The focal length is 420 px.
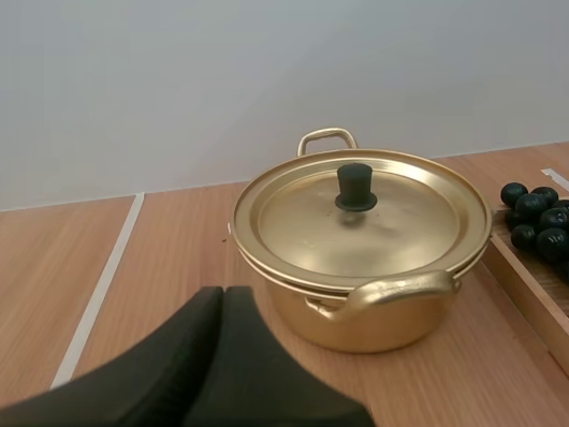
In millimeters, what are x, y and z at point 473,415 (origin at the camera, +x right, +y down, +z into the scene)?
(104, 112, 232)

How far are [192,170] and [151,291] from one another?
18.3 centimetres

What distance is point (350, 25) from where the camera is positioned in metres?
0.417

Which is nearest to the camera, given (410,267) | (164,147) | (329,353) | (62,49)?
(410,267)

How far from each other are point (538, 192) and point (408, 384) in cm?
19.8

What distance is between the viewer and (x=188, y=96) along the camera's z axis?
1.452 feet

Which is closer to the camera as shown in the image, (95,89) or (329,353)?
(329,353)

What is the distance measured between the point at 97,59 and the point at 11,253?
0.217 metres

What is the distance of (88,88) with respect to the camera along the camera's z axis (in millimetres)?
429

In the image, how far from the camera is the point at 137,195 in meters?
0.497

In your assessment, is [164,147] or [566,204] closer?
[566,204]

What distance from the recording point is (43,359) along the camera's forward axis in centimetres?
29.4

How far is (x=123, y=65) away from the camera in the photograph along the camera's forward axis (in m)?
0.420

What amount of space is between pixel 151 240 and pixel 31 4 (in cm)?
25.1

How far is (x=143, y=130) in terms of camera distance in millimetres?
459

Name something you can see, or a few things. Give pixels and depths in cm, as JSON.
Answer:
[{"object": "black knob", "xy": [355, 186], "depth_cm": 27.2}, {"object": "desk", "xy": [20, 284], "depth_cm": 37.1}, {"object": "pot", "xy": [364, 322], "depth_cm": 24.0}, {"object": "lid", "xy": [353, 231], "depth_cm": 26.2}]

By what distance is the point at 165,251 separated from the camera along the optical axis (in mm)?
394

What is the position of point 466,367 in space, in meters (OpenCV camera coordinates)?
(0.111, 0.094, 0.258)
